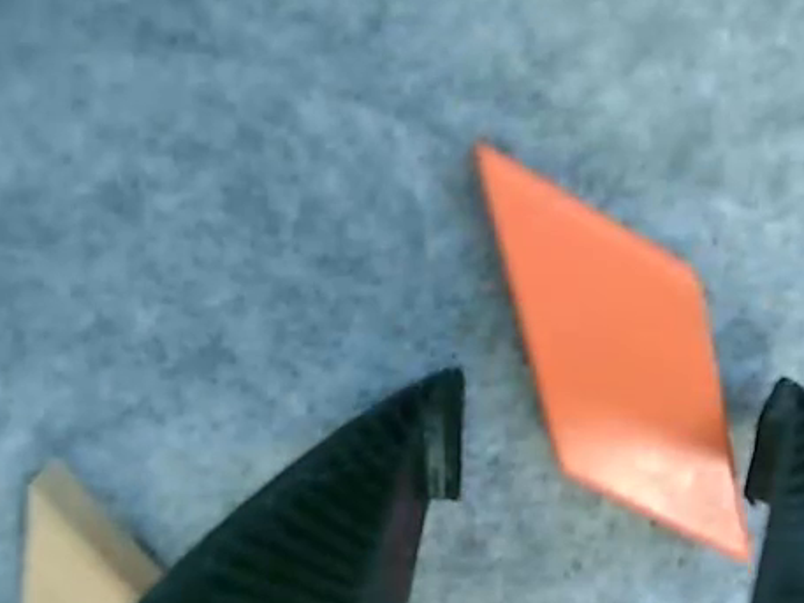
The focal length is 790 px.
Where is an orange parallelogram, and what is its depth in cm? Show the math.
Pixel: (613, 324)
Edges: (534, 373), (708, 326)
Apparent size = √((708 - 534)² + (373 - 326)²) = 180 px
True size ≈ 2.5 cm
Depth = focal length · true size / apparent size = 790 · 2.5 / 180 = 11.0 cm
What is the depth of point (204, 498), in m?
0.114
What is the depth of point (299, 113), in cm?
10.3
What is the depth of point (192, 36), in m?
0.099
